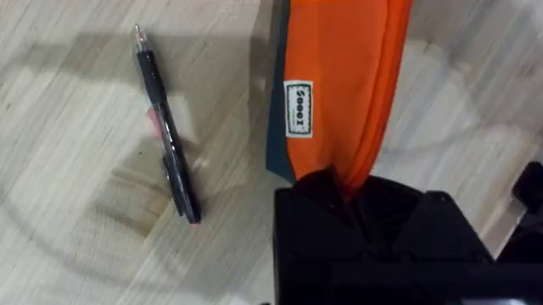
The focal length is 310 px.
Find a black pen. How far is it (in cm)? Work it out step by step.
Position in the image: (165, 135)
Edge pixels: (135, 35), (193, 223)
Apparent size = √((193 − 135)² + (223 − 35)²) = 197 px
Actual size ≈ 14.0 cm
Distance from the camera = focal length × actual size ÷ apparent size = 310 × 14.0 ÷ 197 = 22.0 cm
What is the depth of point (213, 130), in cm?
23.8
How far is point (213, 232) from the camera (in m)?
0.25
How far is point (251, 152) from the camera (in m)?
0.25
